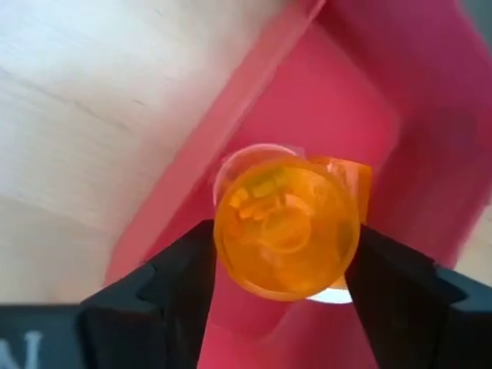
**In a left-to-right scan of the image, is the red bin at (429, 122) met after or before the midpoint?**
after

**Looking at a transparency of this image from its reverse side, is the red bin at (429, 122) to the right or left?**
left

